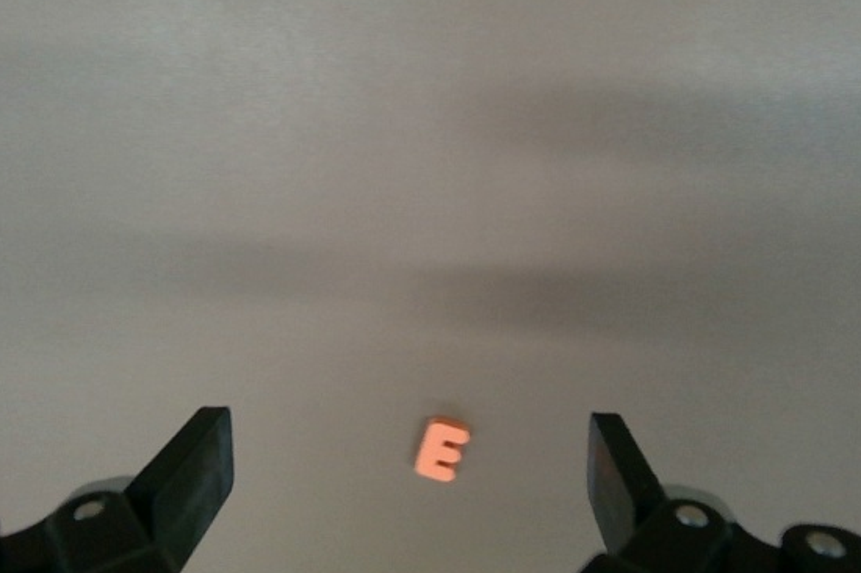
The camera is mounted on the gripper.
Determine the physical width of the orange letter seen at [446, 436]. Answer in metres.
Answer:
0.021 metres
